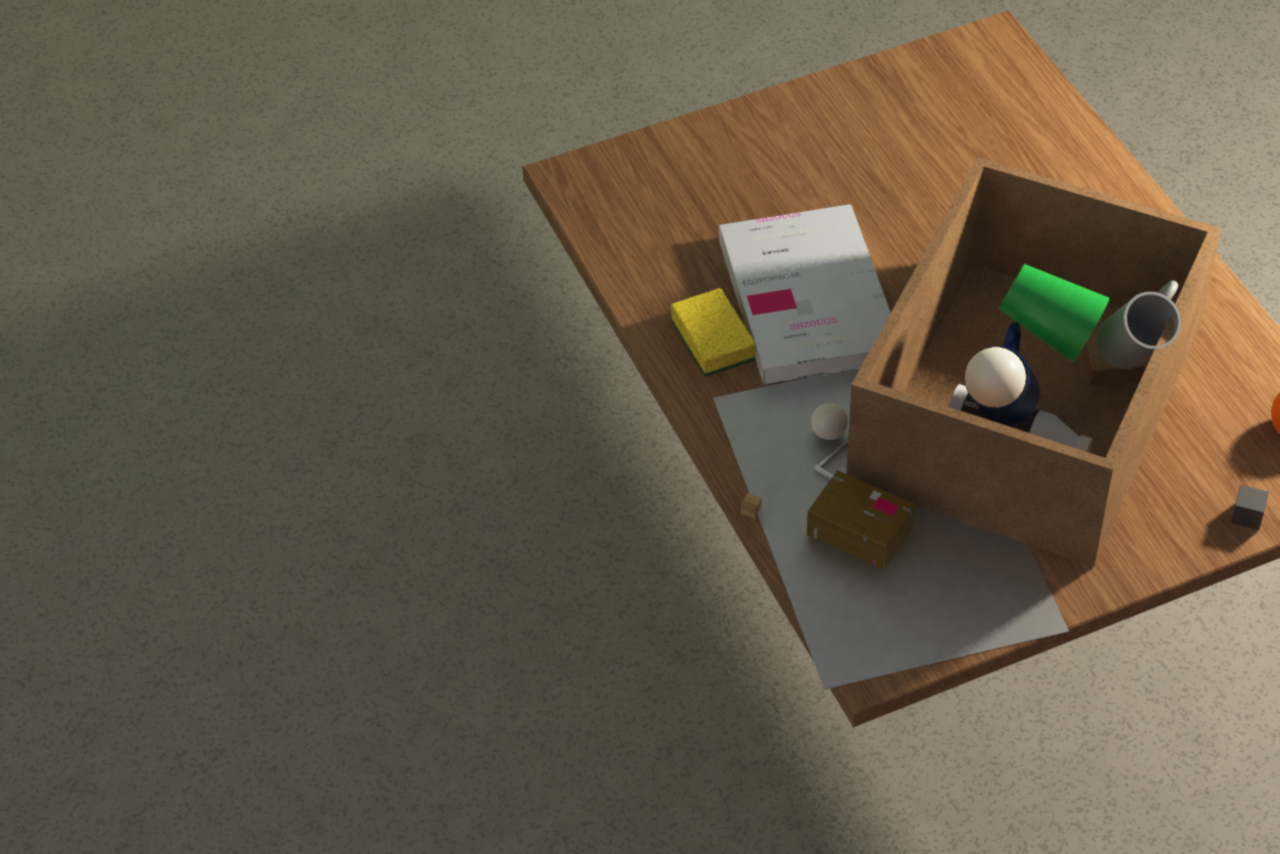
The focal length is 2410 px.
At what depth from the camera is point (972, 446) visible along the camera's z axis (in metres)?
2.644

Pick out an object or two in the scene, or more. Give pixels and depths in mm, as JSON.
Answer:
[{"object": "block", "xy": [1249, 507], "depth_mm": 2708}, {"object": "book", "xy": [805, 291], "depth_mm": 2951}]

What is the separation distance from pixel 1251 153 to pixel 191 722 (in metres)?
1.972

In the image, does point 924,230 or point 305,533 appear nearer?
point 924,230

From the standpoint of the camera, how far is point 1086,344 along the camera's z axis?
287.8 centimetres

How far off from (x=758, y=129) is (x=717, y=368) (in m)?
0.437

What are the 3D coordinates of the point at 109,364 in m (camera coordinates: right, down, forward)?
(-0.830, -0.098, 3.772)

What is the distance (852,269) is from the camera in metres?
2.974

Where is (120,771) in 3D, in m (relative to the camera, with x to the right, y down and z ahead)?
(-0.706, 0.468, 3.279)

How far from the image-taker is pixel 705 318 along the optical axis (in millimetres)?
2923

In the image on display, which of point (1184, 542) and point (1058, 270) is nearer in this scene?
point (1184, 542)

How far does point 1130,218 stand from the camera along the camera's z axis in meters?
2.837

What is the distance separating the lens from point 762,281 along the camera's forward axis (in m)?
2.965

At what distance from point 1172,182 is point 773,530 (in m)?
1.517

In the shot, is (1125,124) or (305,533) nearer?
(305,533)

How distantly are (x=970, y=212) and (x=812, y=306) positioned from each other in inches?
8.69

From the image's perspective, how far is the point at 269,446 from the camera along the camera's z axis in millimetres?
3652

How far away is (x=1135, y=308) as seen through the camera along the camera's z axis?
2.754m
